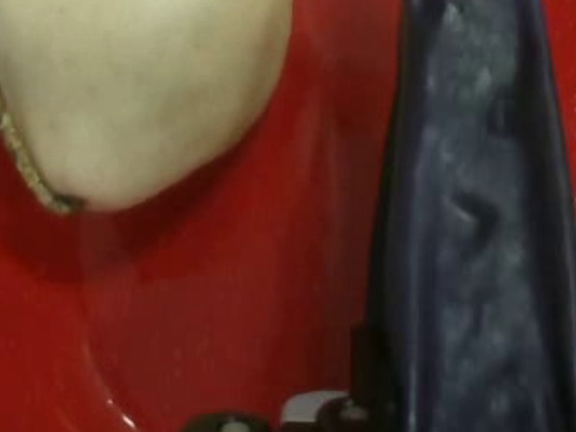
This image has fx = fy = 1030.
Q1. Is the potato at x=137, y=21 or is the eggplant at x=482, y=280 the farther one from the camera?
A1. the potato

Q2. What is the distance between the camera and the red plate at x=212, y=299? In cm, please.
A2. ~26.3 centimetres

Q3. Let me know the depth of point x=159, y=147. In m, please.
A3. ~0.240 metres

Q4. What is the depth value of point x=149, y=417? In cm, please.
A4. ~25.4 centimetres

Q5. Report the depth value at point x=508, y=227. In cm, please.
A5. ~16.3 centimetres

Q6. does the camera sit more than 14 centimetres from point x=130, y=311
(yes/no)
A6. yes

